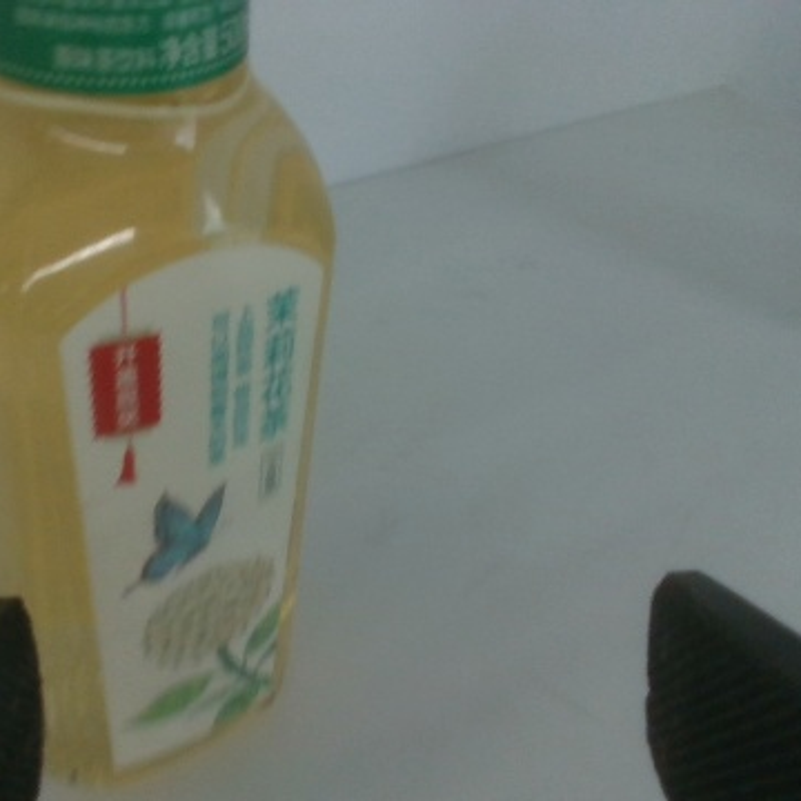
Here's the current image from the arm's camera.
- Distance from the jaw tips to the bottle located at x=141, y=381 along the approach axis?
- 3.9 cm.
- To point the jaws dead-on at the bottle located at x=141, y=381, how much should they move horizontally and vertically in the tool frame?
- Left 3.0 cm and up 2.1 cm.
